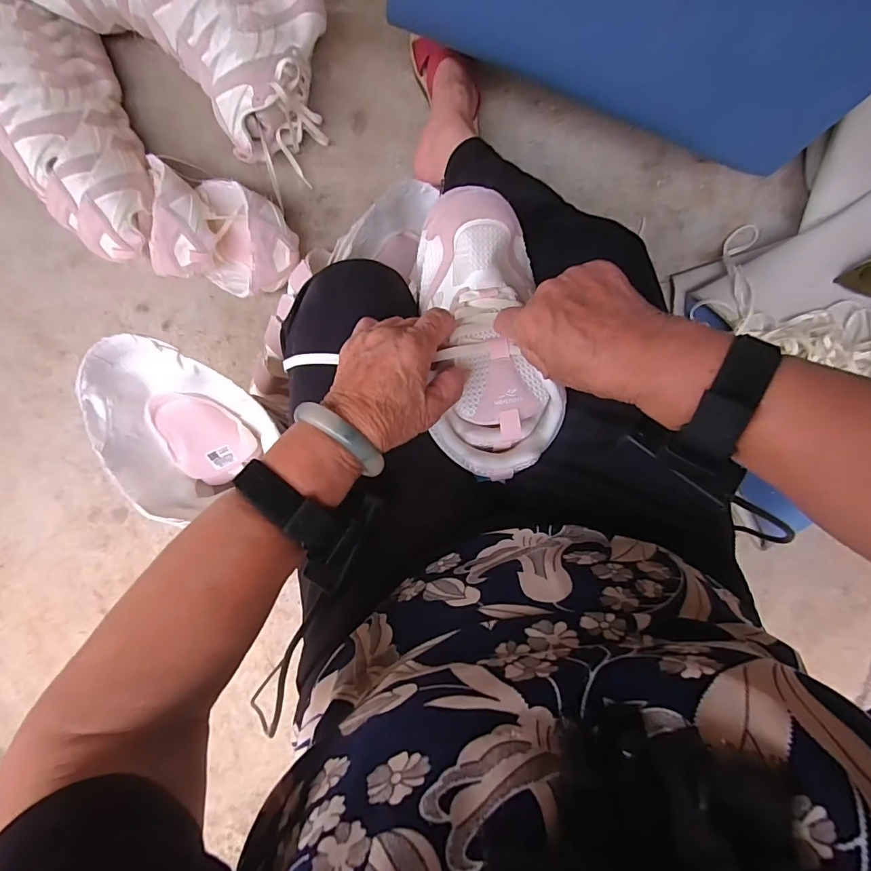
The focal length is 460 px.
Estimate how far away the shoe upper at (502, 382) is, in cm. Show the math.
Opposite edges: (469, 185), (506, 480)
Real span ≈ 24.2 cm
Apparent span = √((506 - 469)² + (480 - 185)²) = 297 px
Depth = focal length · real span / apparent span = 460 · 24.2 / 297 = 37.5 cm
